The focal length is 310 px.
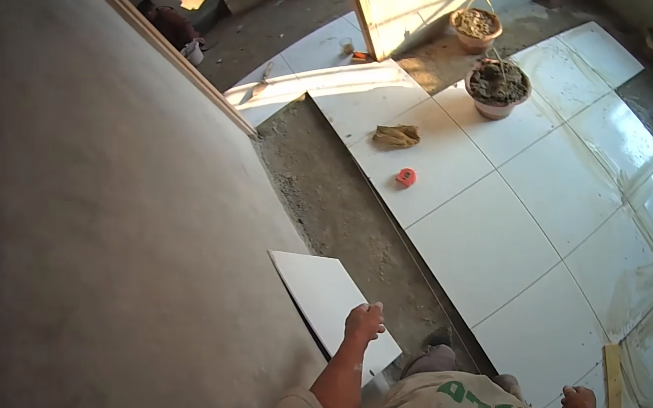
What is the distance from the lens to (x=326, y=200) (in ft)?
4.94

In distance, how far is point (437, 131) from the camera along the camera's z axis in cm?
136.7

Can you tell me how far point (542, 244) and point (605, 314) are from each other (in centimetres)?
45.1

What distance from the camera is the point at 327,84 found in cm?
171.9

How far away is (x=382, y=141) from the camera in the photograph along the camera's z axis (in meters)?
1.44

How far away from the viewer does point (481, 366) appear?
38.87 inches

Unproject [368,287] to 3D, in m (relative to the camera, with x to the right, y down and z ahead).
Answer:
(0.181, 0.366, 1.301)

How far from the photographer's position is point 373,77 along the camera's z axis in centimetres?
162.4

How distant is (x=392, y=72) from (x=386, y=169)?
0.61 m

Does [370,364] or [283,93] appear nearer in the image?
[370,364]

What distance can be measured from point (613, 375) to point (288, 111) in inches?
86.26

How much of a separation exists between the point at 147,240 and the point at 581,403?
2.884 feet

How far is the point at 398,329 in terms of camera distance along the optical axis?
1.21 metres

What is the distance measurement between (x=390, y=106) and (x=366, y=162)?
0.33m

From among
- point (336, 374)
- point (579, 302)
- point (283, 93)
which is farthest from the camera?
point (283, 93)

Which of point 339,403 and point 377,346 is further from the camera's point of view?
point 377,346

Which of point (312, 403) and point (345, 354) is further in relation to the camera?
point (345, 354)

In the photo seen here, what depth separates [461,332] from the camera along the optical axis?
105.9 cm

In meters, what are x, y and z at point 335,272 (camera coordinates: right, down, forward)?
(0.034, 0.290, 1.292)

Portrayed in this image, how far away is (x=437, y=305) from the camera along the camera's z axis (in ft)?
3.75

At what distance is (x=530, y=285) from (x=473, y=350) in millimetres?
359

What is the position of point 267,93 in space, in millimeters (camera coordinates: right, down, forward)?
(-389, -698, 1840)

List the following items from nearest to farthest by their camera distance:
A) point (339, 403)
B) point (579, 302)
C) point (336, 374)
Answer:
point (339, 403) < point (336, 374) < point (579, 302)
